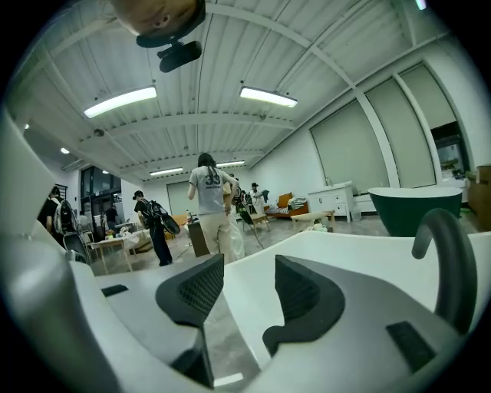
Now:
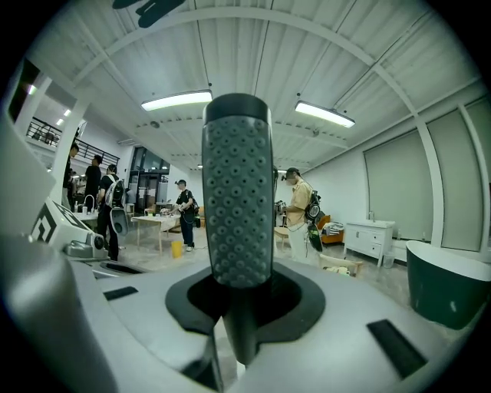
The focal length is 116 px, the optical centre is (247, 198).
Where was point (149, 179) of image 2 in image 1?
[103, 203]
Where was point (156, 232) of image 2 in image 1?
[123, 256]
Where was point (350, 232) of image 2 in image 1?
[313, 201]
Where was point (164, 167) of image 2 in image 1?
[115, 186]
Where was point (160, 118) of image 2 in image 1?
[104, 125]
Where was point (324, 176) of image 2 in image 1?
[278, 158]
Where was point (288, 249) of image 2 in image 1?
[262, 232]
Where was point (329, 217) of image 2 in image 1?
[291, 194]
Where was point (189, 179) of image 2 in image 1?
[145, 191]
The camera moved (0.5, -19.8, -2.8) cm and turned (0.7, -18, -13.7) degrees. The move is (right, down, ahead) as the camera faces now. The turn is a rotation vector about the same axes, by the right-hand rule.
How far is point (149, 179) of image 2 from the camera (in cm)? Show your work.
Match in image 1: (103, 203)
Lens distortion: too large to triangulate
Depth by eye ~ 519.2 cm
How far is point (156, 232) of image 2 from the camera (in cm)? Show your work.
Match in image 1: (123, 256)
Lens distortion: too large to triangulate
Depth by eye ~ 330.4 cm
